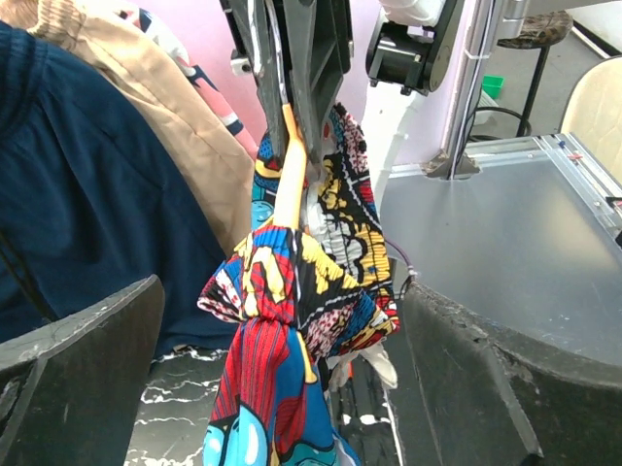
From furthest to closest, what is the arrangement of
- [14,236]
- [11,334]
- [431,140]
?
[431,140]
[11,334]
[14,236]

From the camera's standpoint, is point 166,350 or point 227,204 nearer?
point 227,204

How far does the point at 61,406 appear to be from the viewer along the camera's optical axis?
78 millimetres

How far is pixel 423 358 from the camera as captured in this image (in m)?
0.125

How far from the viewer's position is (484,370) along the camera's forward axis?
87 millimetres

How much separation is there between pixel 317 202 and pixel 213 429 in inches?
6.81

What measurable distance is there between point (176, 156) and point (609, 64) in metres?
1.115

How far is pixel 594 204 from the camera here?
80.5 cm

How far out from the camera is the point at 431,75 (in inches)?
20.59

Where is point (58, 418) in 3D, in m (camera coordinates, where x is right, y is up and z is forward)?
(-0.049, -0.036, 0.077)

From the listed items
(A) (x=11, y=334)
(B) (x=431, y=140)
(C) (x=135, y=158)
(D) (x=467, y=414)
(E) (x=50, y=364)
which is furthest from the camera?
(B) (x=431, y=140)

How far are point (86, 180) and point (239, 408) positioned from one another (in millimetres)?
397

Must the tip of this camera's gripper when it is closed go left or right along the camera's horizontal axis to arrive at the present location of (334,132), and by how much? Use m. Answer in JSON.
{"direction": "right", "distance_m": 0.027}

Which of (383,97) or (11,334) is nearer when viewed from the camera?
(383,97)

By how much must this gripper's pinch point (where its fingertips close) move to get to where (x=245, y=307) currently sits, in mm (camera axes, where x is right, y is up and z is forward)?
(-15, -10, 16)

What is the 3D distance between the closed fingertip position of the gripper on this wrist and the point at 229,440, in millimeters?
60

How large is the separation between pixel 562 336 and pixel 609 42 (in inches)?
113.25

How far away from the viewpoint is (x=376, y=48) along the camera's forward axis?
539mm

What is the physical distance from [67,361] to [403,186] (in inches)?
32.76

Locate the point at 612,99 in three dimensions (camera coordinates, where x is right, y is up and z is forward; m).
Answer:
(0.779, 0.346, 1.126)

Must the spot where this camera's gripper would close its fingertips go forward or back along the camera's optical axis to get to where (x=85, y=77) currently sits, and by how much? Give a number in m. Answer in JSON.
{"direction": "forward", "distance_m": 0.238}

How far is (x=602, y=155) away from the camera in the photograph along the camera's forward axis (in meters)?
1.219

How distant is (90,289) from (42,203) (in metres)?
0.163

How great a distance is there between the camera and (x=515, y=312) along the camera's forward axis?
65.9 centimetres

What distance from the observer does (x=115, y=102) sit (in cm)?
40.9

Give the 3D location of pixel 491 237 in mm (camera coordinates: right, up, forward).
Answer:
(319, -8, 764)

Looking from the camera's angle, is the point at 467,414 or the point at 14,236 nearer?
the point at 467,414
